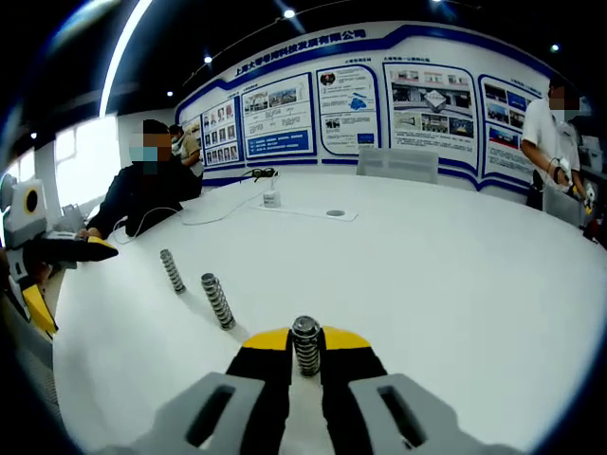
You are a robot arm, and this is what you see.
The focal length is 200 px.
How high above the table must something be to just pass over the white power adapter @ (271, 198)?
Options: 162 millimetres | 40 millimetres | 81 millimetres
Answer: 40 millimetres
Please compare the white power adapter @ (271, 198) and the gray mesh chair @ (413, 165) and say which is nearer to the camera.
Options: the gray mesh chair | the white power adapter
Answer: the white power adapter
